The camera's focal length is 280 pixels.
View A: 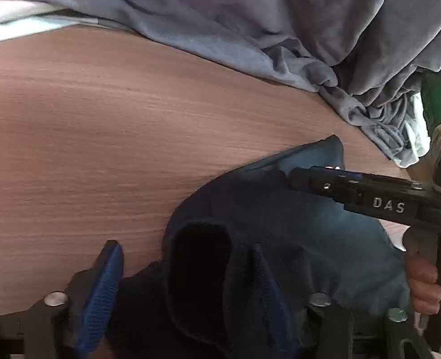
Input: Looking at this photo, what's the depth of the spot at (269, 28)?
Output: ~36.7 cm
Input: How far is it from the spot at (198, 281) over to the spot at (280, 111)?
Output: ~25.8 cm
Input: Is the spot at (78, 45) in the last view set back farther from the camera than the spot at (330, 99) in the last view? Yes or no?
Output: no
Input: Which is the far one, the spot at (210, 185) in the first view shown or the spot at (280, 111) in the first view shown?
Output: the spot at (280, 111) in the first view shown
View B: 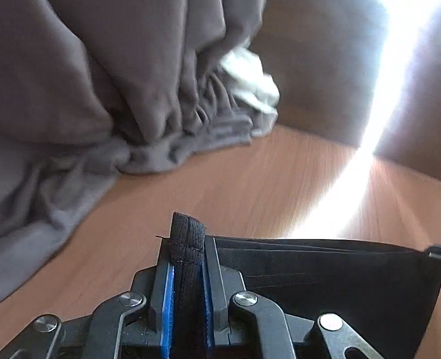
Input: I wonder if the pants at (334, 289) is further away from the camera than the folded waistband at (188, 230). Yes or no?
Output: yes
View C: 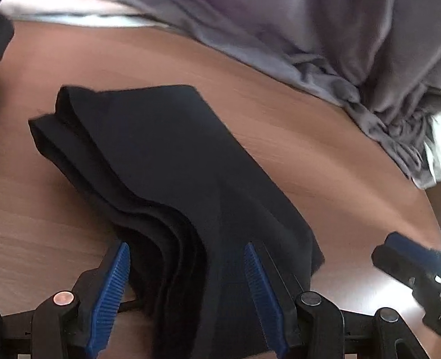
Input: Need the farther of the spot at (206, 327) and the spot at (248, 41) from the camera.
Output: the spot at (248, 41)
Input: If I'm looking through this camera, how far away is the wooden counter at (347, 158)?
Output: ~41.1 cm
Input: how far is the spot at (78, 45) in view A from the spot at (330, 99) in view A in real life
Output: ~41.9 cm
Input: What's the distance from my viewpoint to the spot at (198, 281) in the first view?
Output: ~14.1 cm
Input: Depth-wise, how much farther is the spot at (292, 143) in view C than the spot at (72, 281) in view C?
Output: ~20.7 cm
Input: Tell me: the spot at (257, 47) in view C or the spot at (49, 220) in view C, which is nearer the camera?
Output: the spot at (49, 220) in view C
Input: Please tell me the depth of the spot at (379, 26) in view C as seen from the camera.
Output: ~34.1 cm
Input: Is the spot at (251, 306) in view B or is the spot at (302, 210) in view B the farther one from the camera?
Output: the spot at (302, 210) in view B
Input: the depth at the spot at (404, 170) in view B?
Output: ~49.1 cm
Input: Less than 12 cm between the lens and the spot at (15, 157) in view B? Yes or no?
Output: no
